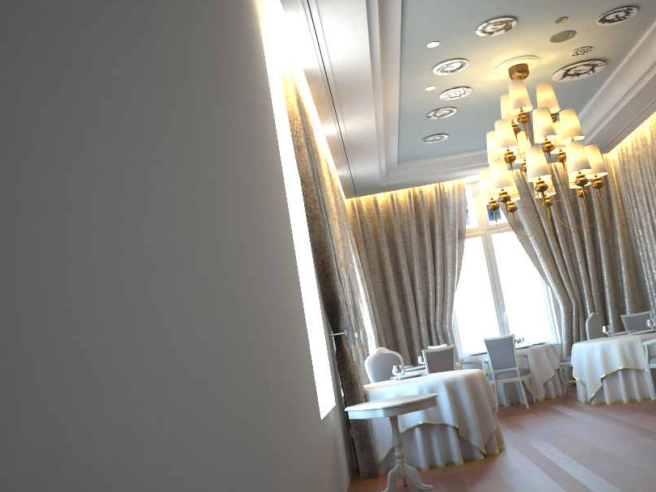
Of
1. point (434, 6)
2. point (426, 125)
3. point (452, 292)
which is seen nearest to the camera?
point (434, 6)

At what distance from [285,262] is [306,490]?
1.54 m

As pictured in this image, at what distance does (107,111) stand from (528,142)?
7.72 m

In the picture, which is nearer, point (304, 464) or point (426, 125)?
point (304, 464)

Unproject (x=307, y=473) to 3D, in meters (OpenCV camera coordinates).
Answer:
(-0.12, 1.38, 4.35)

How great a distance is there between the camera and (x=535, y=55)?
27.9 ft

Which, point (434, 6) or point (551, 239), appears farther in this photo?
point (551, 239)

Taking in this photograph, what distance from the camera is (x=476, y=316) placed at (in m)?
19.9

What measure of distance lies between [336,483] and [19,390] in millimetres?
4876

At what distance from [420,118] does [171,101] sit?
796cm

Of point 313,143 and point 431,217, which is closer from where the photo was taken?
point 313,143

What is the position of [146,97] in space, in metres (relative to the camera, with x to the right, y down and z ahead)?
(-0.58, -0.47, 2.29)

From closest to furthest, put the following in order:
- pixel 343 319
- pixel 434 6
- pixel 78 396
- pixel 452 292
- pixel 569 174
pixel 78 396 → pixel 434 6 → pixel 343 319 → pixel 569 174 → pixel 452 292

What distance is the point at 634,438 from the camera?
268 inches

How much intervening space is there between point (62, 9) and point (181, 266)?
91 cm

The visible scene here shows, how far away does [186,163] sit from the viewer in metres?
2.67

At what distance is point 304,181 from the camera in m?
7.15

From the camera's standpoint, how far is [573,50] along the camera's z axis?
854 cm

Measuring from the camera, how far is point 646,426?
7362mm

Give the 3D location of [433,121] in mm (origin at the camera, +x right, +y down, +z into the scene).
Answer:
(1549, -1814, 10482)

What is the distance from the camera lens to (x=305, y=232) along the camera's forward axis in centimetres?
711

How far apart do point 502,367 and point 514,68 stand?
177 inches

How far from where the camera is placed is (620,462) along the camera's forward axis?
5891 mm
